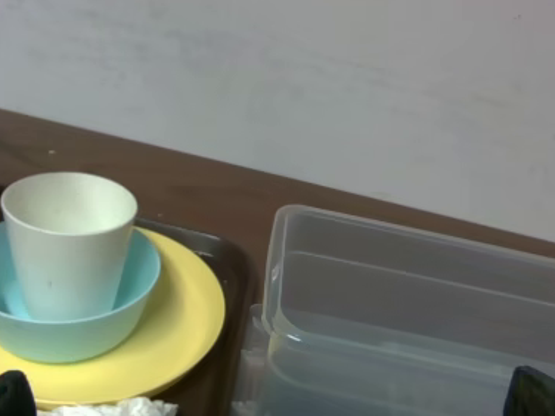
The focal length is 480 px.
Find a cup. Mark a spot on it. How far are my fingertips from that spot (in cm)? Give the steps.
Where the fingertips would meet: pixel (258, 412), depth ≈ 9.5 cm
Cup: pixel (68, 210), depth ≈ 30.5 cm
Forward = object depth - fingertip depth = 30.5 - 9.5 = 21.0 cm
Right of the fingertips ≈ -12.2 cm
Down from the fingertips ≈ -5.2 cm
Straight-line distance = sqrt(forward^2 + right^2 + down^2) = sqrt(21.0^2 + (-12.2)^2 + (-5.2)^2) = 24.8 cm
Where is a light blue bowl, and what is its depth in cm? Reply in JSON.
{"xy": [43, 341], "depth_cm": 27.5}
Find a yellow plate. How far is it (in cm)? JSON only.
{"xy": [135, 371], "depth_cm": 29.0}
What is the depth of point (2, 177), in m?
0.47
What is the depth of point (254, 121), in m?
0.58
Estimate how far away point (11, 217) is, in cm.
26.0
